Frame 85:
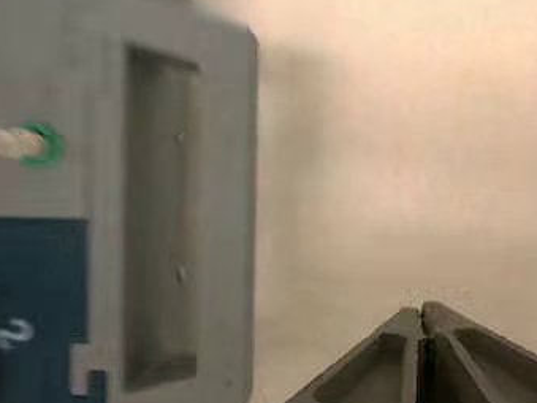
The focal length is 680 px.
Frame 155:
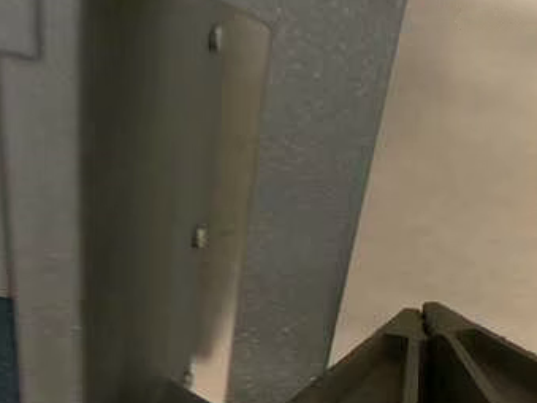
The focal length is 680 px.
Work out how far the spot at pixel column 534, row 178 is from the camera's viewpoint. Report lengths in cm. 17.2 centimetres
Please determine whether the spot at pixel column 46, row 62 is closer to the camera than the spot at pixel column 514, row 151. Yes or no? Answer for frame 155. yes
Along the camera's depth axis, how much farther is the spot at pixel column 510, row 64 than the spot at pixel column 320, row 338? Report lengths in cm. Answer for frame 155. 5.7 centimetres
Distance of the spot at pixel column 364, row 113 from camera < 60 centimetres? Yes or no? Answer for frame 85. yes
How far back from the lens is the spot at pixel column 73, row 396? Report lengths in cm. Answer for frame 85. 21.2 centimetres
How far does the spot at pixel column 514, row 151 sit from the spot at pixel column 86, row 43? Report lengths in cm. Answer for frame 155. 11.7 centimetres
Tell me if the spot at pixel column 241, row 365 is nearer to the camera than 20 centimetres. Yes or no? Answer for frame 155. yes
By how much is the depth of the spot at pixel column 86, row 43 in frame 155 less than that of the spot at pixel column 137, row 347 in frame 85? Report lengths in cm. 12.8 centimetres
